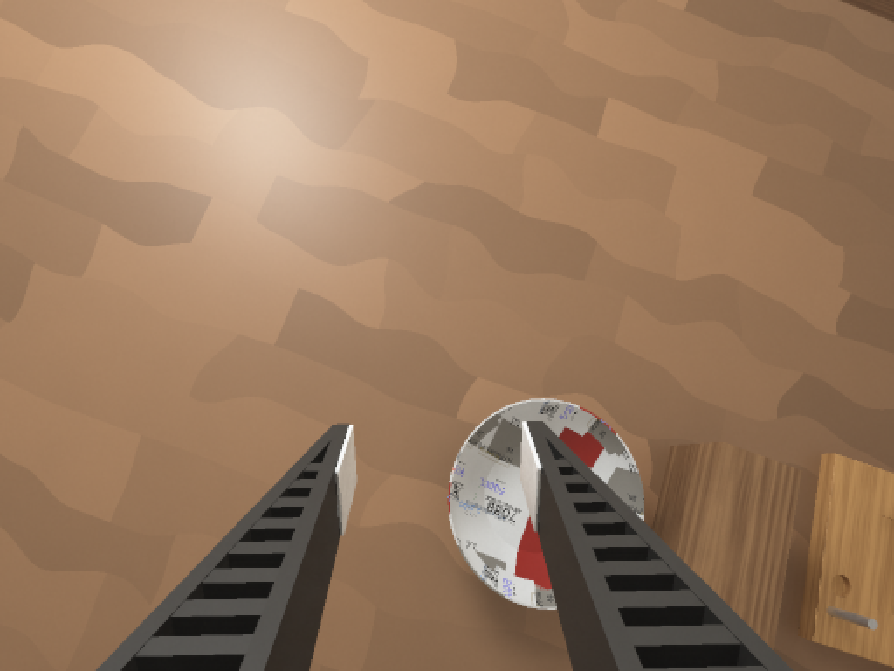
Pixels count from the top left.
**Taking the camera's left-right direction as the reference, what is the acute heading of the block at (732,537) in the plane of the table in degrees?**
around 71°

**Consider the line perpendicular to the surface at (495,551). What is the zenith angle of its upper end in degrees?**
around 41°

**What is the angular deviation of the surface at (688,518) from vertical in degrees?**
around 0°

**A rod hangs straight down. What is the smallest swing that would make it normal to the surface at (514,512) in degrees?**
around 0°

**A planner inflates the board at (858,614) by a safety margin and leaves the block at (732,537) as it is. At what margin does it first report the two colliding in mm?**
around 62 millimetres

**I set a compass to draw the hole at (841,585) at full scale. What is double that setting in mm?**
around 14 millimetres

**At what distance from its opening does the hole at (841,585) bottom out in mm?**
around 5 millimetres

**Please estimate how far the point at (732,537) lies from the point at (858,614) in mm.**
around 138 millimetres

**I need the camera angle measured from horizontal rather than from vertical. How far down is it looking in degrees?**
around 75°

